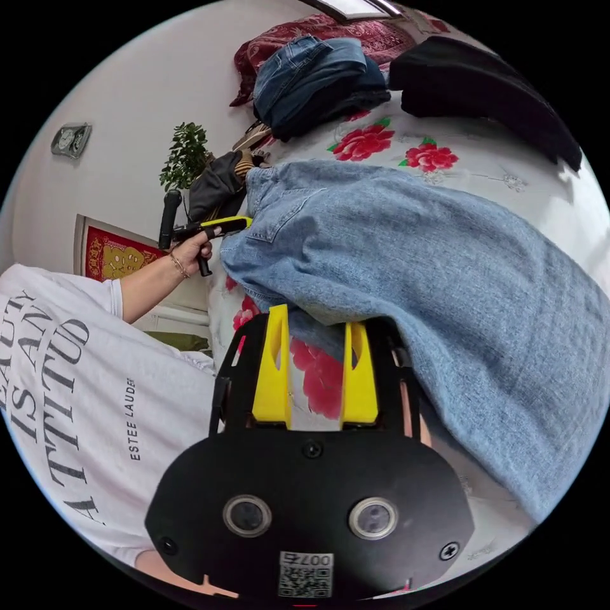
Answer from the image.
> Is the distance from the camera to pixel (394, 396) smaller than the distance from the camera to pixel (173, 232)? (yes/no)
Yes.
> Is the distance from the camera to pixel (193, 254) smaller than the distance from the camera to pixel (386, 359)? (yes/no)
No.
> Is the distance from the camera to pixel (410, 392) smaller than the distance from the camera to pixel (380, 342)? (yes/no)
Yes.
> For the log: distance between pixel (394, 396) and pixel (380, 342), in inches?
1.2
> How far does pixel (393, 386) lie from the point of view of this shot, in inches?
2.6
